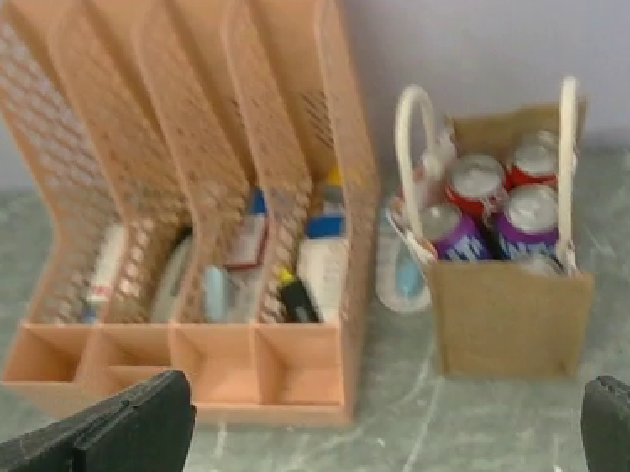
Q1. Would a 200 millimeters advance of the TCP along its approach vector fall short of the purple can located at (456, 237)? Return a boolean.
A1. true

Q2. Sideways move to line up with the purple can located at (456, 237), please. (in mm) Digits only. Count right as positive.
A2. 42

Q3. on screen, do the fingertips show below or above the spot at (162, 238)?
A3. below

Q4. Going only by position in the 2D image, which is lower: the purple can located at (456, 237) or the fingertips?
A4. the fingertips

